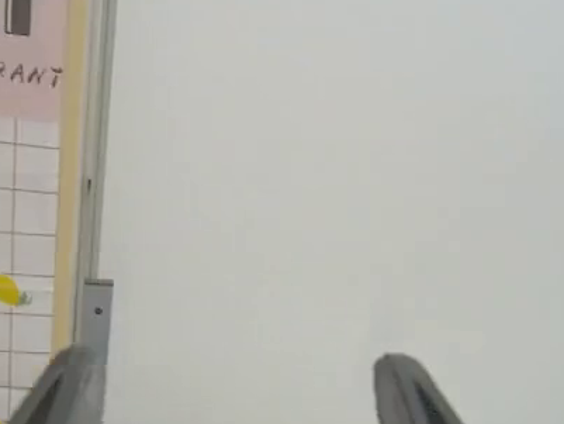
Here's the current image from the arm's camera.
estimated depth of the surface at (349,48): 99.3cm
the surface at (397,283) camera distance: 110.2cm
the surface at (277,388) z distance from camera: 110.4cm
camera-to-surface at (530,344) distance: 118.4cm
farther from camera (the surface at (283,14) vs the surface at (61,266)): the surface at (283,14)
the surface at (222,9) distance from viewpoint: 94.3cm
